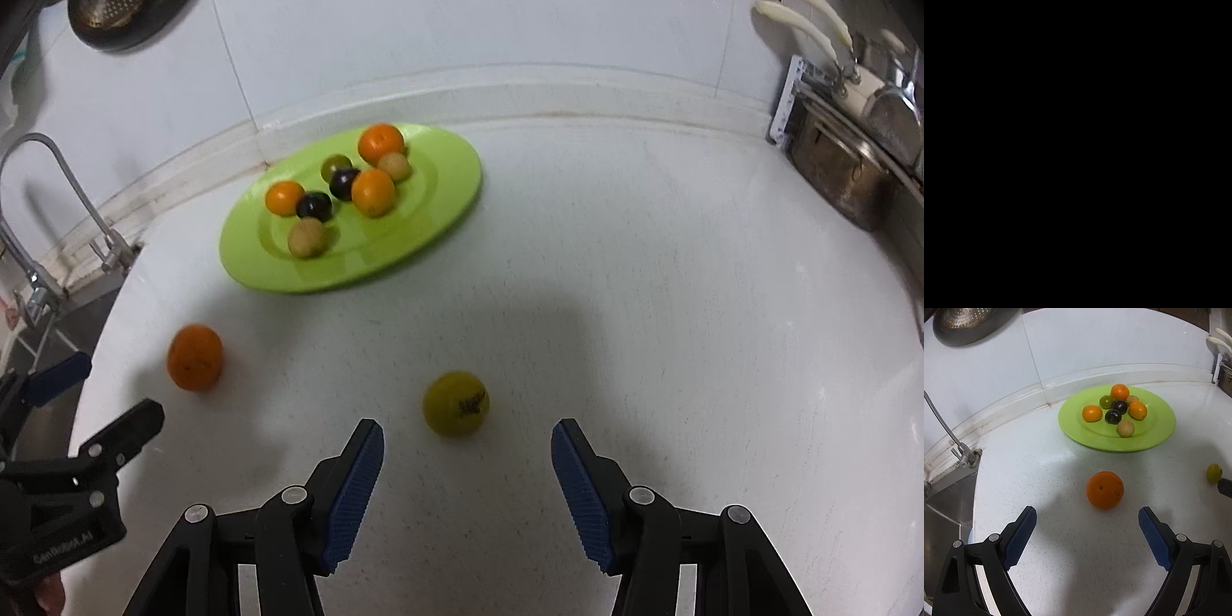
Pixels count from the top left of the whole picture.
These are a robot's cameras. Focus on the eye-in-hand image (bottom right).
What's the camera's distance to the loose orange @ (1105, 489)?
139 millimeters
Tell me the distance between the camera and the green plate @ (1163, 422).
213 millimeters
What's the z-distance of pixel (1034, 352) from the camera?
240 millimeters
